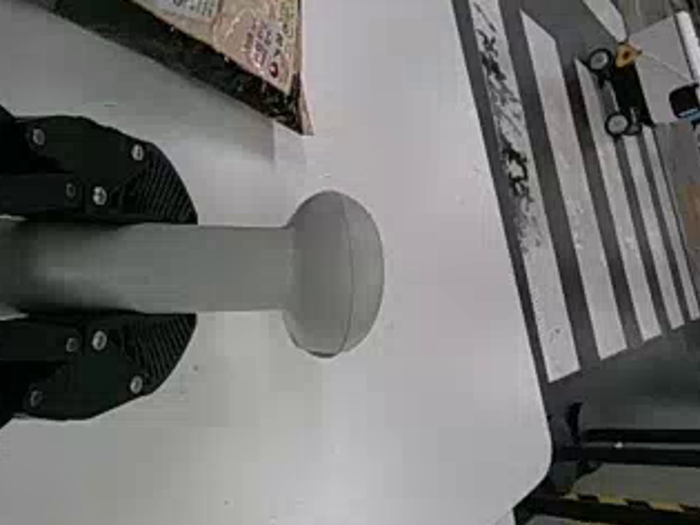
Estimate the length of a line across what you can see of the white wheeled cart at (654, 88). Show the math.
Physical size ~ 74.9 cm
Endpoints: (638, 31), (665, 123)
Size in the image = sqrt((665 - 638)**2 + (123 - 31)**2) = 96 px
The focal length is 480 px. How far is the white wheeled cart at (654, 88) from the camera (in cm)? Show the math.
Distance = focal length * physical size / size in the image = 480 * 74.9 / 96 = 374.5 cm
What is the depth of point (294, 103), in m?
0.294
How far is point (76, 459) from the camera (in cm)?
20.1
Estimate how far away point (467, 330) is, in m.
0.435
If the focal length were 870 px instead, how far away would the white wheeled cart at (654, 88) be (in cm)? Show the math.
Distance = focal length * physical size / size in the image = 870 * 74.9 / 96 = 678.8 cm
